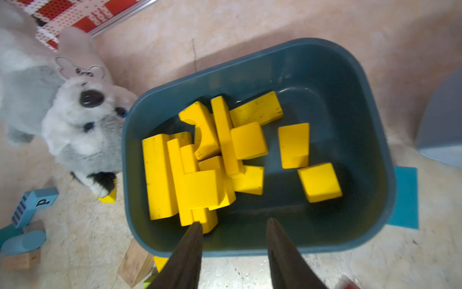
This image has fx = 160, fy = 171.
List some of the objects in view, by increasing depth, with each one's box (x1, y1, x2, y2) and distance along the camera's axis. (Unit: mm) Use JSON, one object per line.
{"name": "yellow block", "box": [185, 170, 224, 209], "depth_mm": 148}
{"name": "yellow block", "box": [231, 122, 268, 160], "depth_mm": 153}
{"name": "yellow block", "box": [298, 163, 342, 203], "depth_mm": 158}
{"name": "yellow block", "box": [278, 123, 309, 169], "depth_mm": 167}
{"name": "yellow block", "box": [211, 96, 245, 177], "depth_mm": 168}
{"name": "yellow block", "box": [180, 144, 218, 234], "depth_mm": 173}
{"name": "yellow block", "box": [199, 156, 236, 210], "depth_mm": 178}
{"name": "dark teal plastic bin", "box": [122, 38, 396, 257], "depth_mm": 181}
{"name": "yellow block", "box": [142, 134, 178, 220], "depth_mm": 185}
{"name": "yellow block", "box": [179, 102, 220, 160], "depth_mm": 187}
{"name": "yellow block", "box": [232, 165, 264, 195], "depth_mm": 189}
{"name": "yellow block", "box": [167, 139, 193, 226], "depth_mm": 190}
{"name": "yellow block", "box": [230, 92, 283, 127], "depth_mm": 196}
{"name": "natural wooden block", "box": [117, 239, 154, 288], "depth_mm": 206}
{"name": "yellow block", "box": [170, 131, 192, 144], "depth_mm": 222}

